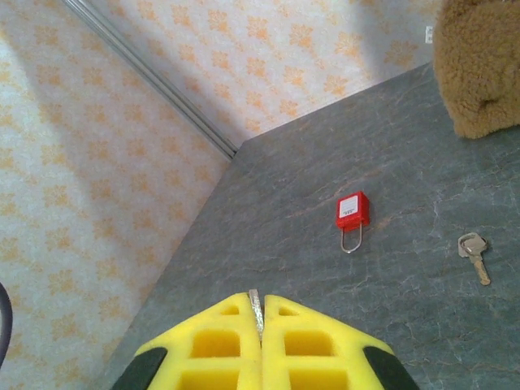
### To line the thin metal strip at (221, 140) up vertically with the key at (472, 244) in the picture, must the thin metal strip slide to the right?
yes

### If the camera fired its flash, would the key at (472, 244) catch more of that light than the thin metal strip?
yes

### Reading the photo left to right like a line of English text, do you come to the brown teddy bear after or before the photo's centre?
after

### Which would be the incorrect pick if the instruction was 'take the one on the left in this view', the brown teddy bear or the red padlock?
the brown teddy bear

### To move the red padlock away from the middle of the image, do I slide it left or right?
right

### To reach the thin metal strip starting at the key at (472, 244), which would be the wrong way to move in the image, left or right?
right

